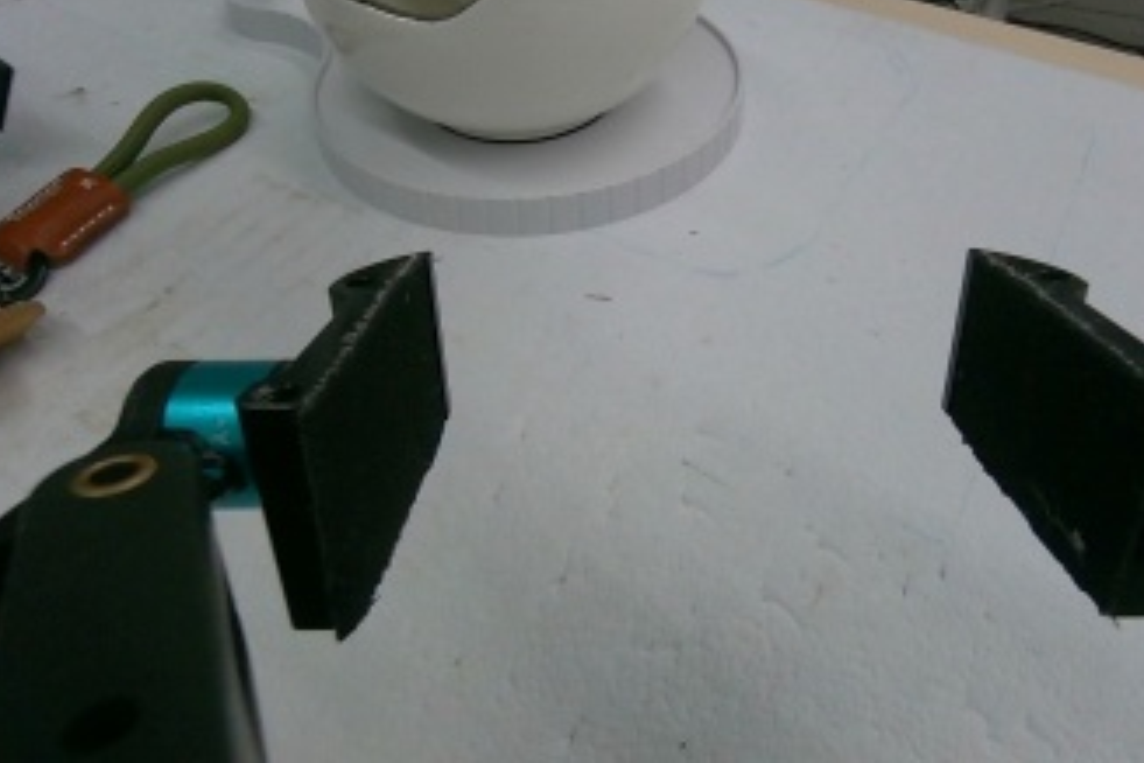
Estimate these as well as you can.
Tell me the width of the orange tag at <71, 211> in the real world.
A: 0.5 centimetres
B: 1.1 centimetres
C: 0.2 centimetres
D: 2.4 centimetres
D: 2.4 centimetres
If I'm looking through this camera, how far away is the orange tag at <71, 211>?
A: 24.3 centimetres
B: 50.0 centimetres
A: 24.3 centimetres
